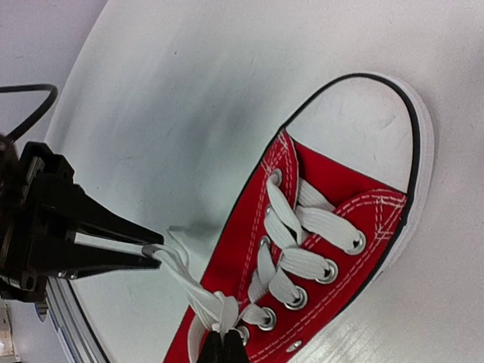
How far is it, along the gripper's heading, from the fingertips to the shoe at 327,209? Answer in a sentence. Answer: Counting only the direction the gripper points, the shoe at 327,209 is ahead of the jaw tips by 4cm.
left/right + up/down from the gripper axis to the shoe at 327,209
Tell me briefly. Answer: Move the gripper 4cm right and 3cm up.
